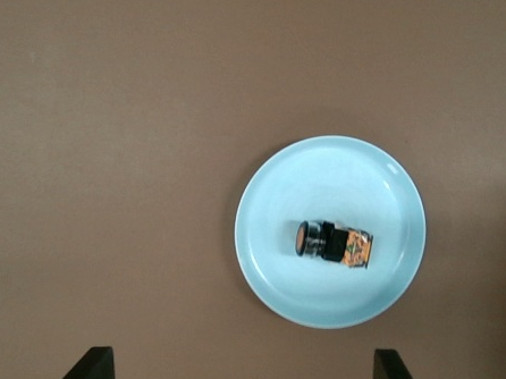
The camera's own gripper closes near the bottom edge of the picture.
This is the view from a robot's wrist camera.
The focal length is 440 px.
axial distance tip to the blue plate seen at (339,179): 27.6 centimeters.
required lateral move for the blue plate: Right.
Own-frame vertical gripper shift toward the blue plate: Up.
